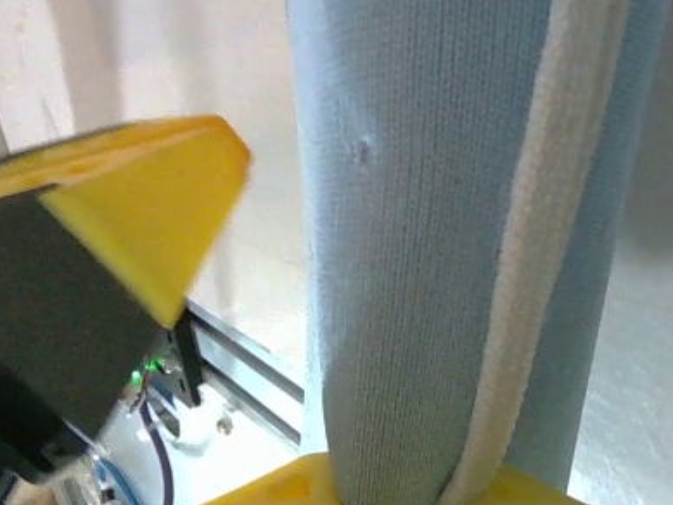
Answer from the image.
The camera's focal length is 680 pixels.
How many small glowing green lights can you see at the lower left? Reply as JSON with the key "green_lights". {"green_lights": 2}
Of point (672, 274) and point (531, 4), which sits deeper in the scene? point (672, 274)
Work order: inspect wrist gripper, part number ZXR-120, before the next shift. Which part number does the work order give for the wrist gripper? ZXR-120
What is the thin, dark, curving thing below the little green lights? A cable
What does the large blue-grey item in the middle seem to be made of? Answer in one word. Fabric
